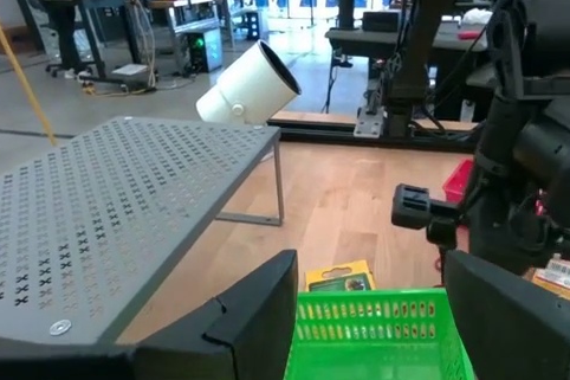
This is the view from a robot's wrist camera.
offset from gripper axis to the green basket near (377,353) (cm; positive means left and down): (-2.3, +18.1)
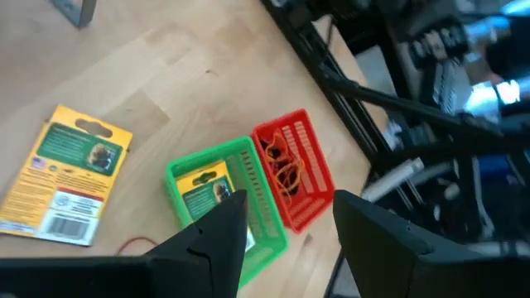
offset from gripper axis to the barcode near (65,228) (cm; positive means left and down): (+18.8, +8.6)
